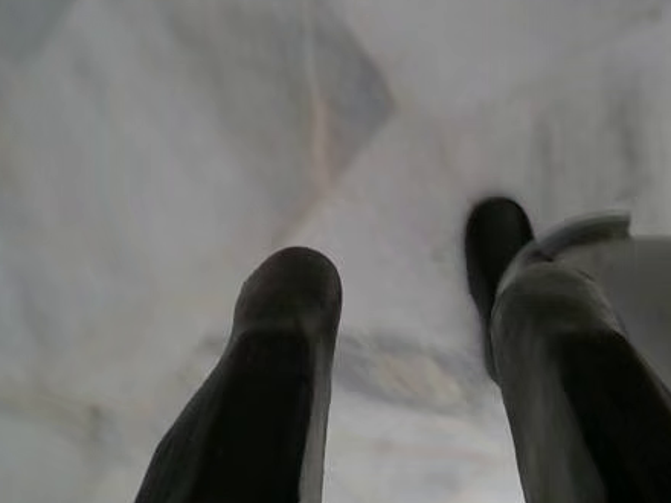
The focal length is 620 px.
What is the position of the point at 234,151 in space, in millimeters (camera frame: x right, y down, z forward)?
(-102, -101, 643)

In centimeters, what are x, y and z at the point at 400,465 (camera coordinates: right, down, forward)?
(6.9, 22.7, 64.8)

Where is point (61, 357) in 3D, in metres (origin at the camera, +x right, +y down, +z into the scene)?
(-0.302, 0.118, 0.702)

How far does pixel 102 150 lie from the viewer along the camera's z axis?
0.67 m

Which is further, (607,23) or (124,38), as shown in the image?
(124,38)

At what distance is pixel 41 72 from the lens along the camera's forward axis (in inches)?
26.42

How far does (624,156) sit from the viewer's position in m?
0.59

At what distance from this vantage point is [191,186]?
2.143ft

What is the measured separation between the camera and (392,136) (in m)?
0.62

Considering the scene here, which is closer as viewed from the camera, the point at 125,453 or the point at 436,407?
the point at 436,407

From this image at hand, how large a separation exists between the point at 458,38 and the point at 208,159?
0.907 ft

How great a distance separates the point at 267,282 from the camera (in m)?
0.09

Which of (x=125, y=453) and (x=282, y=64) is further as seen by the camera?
(x=125, y=453)

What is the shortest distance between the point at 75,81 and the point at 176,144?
0.12 metres

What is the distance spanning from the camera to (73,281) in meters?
0.69

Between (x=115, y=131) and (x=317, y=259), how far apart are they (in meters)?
0.61

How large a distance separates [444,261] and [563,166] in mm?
148

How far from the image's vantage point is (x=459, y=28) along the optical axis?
0.60 meters

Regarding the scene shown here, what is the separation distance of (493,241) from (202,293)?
0.30m

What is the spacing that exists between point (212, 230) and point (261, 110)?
0.13 meters

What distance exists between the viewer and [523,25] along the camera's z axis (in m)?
0.59
